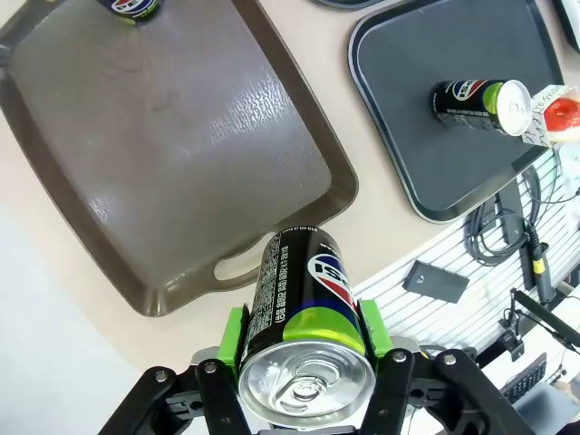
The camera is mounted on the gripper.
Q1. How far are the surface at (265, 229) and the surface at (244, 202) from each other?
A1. roughly 3.9cm

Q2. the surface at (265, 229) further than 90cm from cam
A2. nope

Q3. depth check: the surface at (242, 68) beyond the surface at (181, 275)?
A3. nope

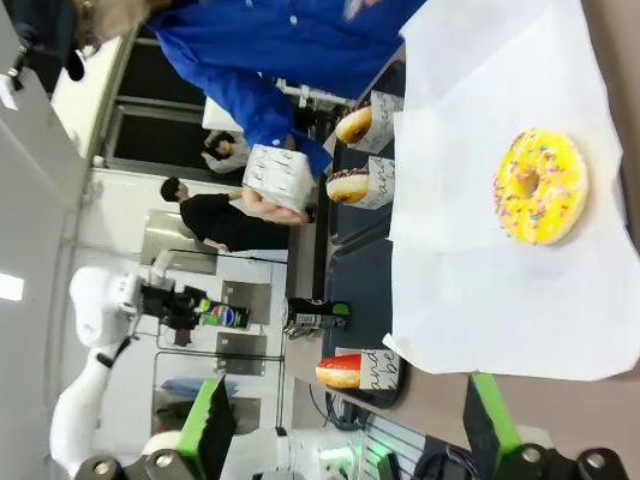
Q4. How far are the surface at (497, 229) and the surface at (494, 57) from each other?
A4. roughly 16.8cm

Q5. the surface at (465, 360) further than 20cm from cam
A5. yep

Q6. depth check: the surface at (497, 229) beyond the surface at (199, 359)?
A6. nope

